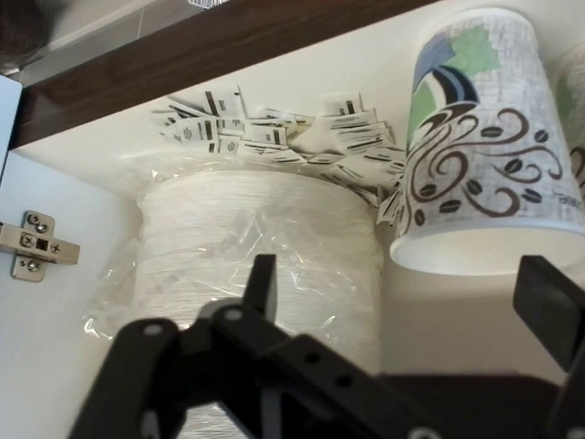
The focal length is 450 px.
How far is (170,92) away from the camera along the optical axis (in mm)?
283

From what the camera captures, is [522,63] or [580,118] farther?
[580,118]

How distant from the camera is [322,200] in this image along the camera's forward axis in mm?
362

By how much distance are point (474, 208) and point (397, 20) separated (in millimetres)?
108

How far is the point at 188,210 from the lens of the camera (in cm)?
35.2

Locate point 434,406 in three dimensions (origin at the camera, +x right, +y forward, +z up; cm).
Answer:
(2.6, 8.2, -3.5)

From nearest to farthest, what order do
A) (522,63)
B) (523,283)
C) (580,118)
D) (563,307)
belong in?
1. (563,307)
2. (523,283)
3. (522,63)
4. (580,118)

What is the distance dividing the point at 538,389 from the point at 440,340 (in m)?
0.386

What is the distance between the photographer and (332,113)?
0.969 ft

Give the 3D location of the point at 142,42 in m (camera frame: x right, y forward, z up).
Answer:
(-0.103, 0.314, 0.123)

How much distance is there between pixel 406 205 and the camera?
198 mm

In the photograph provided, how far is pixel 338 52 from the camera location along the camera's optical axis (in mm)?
241

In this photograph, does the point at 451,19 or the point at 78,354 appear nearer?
the point at 451,19

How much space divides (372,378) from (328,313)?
0.243 metres

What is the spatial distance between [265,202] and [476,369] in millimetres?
267

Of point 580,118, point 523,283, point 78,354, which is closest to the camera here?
point 523,283

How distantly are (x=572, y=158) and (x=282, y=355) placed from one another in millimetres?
198

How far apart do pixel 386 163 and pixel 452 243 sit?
17.6 cm

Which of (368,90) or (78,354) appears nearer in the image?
(368,90)

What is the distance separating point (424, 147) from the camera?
0.197 m

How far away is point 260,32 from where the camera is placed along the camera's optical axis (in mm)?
259

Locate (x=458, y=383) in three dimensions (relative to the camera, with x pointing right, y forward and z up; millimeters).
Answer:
(34, 91, -34)

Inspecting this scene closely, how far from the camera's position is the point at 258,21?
262mm
